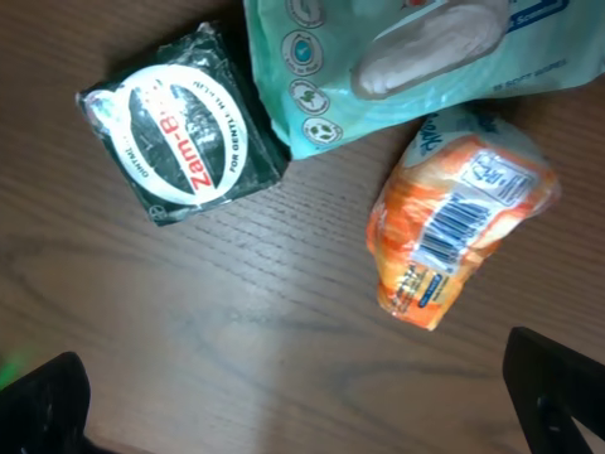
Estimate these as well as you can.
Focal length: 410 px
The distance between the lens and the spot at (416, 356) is 23 centimetres.
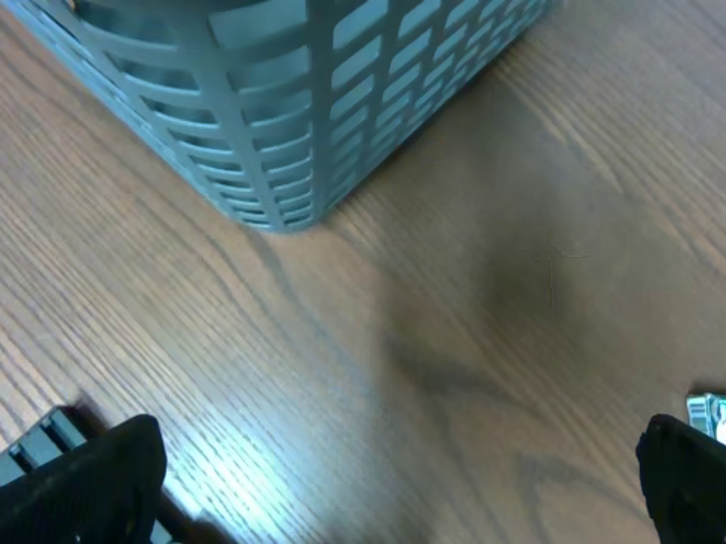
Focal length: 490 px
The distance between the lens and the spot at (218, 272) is 35 centimetres.
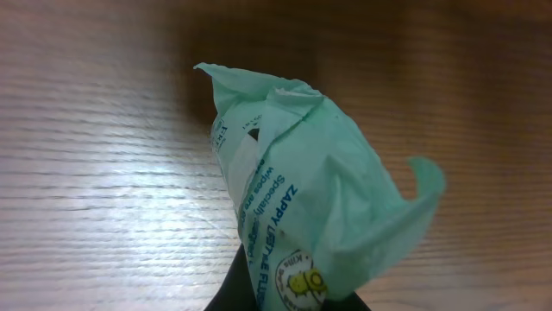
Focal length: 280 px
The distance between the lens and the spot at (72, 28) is 10 centimetres.
